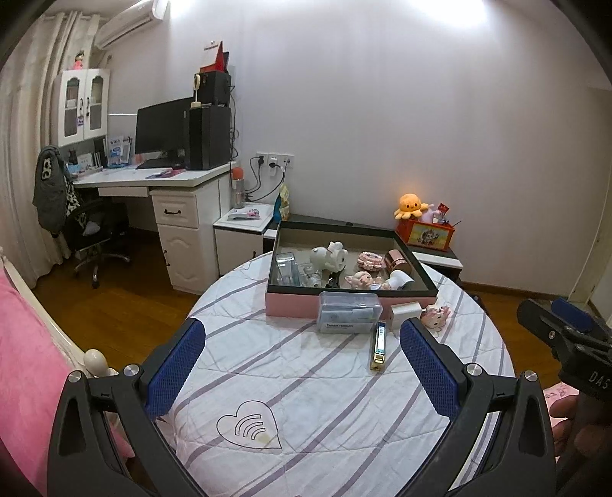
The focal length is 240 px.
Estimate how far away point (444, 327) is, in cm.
33.8
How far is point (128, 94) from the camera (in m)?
1.256
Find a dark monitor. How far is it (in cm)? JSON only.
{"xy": [160, 123], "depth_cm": 121.5}
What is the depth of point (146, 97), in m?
1.272
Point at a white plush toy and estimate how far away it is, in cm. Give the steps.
Location: (332, 257)
Endpoints: (311, 252), (345, 259)
Apparent size = √((345 - 311)² + (259 - 252)²) = 35 px
Real size ≈ 6.5 cm
Distance from the camera = focal length × real size / apparent size = 240 × 6.5 / 35 = 44.6 cm
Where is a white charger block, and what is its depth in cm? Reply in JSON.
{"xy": [402, 311], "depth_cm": 32.7}
